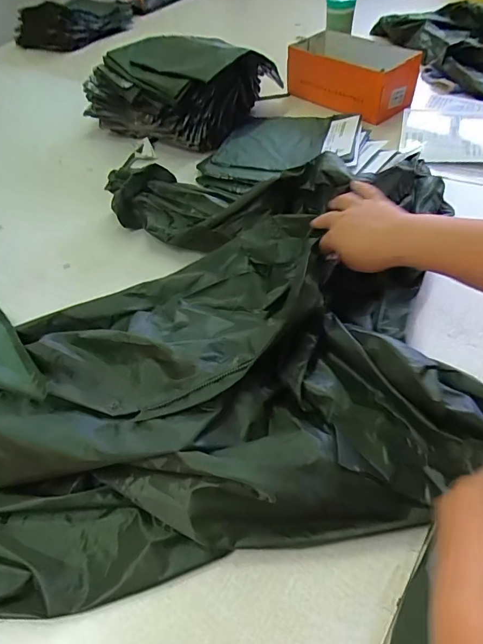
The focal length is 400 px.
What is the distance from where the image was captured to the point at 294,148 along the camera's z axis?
2.928ft

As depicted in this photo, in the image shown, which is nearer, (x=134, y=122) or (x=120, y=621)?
(x=120, y=621)

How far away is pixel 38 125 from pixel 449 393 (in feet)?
3.634

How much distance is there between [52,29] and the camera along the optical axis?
1327 millimetres

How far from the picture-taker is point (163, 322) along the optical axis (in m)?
0.578

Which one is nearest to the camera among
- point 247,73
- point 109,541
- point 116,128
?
point 109,541

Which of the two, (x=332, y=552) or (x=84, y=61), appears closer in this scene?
(x=332, y=552)

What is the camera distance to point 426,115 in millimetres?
1059

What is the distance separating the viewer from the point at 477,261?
0.375 metres

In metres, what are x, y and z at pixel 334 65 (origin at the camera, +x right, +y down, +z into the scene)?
(0.215, -0.590, 0.916)

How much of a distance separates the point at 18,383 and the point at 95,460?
161 millimetres

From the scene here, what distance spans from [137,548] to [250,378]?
21.9 centimetres

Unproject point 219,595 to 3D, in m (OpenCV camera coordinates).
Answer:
(-0.022, 0.273, 0.400)

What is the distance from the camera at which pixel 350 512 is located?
1.346 feet

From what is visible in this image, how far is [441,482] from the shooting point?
0.428 metres

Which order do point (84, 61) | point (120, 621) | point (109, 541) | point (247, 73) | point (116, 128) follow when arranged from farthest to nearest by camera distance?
point (84, 61), point (116, 128), point (247, 73), point (109, 541), point (120, 621)

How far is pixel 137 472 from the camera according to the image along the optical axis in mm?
440

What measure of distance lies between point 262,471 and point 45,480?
0.257 metres

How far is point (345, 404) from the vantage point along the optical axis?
0.458 meters

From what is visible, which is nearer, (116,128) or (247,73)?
(247,73)

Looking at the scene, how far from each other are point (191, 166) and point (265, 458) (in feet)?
2.296

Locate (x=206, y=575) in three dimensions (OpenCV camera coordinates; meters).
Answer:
(-0.036, 0.259, 0.409)

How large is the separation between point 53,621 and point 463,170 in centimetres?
101.6
